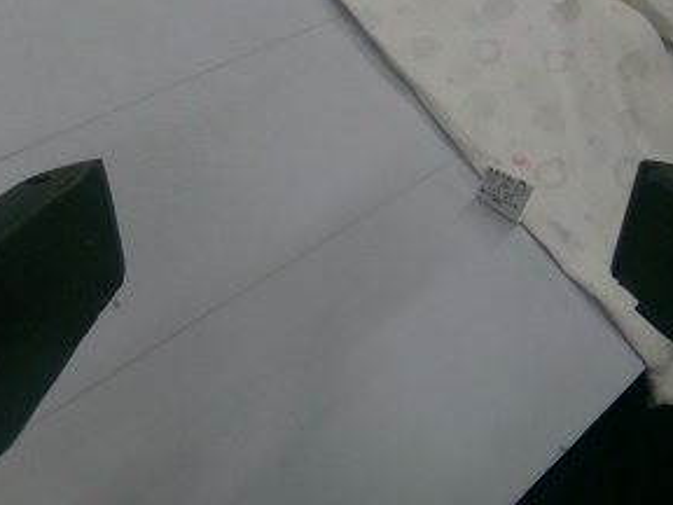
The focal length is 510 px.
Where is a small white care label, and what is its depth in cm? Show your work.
Pixel: (505, 192)
Endpoints: (481, 184), (524, 204)
Apparent size = √((524 - 481)² + (204 - 184)²) = 47 px
True size ≈ 1.8 cm
Distance = focal length · true size / apparent size = 510 · 1.8 / 47 = 19.5 cm
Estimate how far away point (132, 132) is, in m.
0.200
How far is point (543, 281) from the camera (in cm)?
19.6
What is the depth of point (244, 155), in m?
0.202
